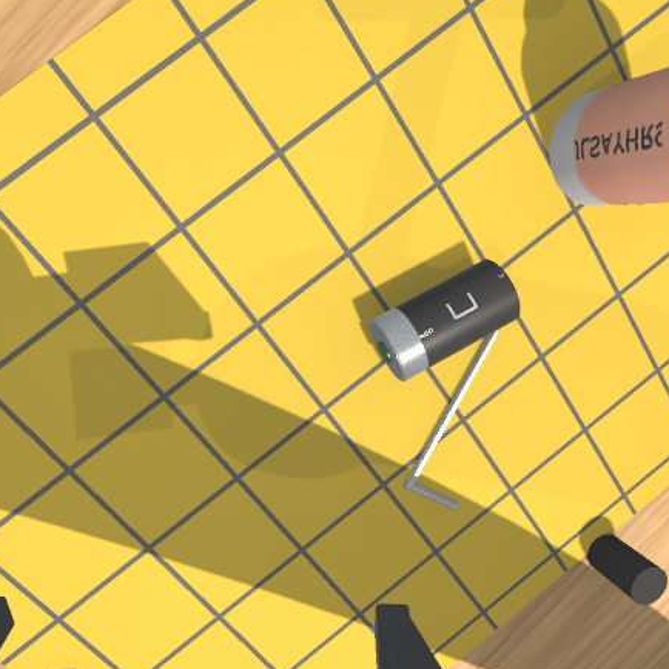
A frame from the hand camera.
* **range to the cap at pixel (628,569):** 25.6 centimetres
* **depth at the bottle at pixel (663,134):** 18.2 centimetres
* **the surface at (395,250) range from camera:** 22.8 centimetres
* **depth to the hex key at pixel (443,426):** 24.3 centimetres
* **line length the bottle at pixel (663,134) to the hex key at pixel (443,426):** 12.7 centimetres
* **distance from camera to the battery at pixel (446,319):** 21.0 centimetres
* **the surface at (145,116) distance to camera:** 19.8 centimetres
